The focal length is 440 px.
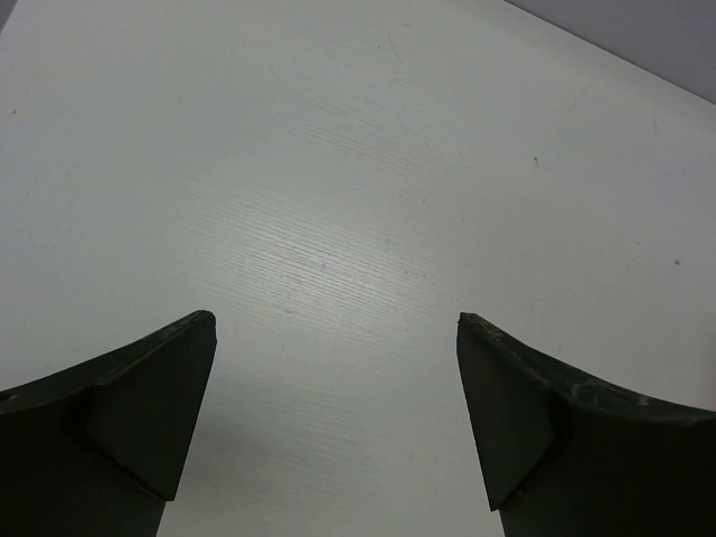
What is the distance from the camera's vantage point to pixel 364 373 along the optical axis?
0.40 metres

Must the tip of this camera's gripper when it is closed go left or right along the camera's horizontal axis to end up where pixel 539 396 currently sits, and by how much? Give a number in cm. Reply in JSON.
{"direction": "right", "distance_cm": 4.1}

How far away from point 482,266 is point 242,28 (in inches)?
12.92

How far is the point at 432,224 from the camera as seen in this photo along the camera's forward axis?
0.43m

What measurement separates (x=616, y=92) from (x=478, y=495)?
0.47 m

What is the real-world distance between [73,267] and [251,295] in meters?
0.15

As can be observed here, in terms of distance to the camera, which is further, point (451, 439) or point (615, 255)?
point (615, 255)

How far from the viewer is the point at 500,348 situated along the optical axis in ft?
0.35

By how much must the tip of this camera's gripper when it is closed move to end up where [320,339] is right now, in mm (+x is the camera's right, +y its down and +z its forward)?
(-21, 43, 245)

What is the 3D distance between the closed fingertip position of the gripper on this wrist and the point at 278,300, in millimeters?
248

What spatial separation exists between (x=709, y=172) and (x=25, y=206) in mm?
721

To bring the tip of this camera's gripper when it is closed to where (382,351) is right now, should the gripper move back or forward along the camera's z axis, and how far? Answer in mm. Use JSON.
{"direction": "forward", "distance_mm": 256}

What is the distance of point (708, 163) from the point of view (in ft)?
1.72

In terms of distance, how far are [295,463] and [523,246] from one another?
1.001 ft

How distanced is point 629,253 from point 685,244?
0.08 m

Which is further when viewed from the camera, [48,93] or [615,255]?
[615,255]

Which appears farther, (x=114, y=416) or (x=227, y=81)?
(x=227, y=81)

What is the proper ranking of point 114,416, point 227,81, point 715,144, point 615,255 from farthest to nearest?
1. point 715,144
2. point 615,255
3. point 227,81
4. point 114,416

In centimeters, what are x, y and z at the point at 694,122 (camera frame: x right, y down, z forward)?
(41.7, -18.2, 52.5)

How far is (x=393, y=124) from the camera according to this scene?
0.44 m

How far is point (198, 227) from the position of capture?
38.4 centimetres

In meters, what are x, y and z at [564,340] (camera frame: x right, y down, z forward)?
(0.221, 0.070, 0.449)

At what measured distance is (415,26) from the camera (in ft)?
1.50

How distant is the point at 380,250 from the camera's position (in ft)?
1.37

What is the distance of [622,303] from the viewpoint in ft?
1.54

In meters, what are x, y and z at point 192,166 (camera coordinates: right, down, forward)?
(-0.139, -0.095, 0.390)

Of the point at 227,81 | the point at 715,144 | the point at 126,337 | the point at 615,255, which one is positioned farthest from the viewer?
the point at 715,144
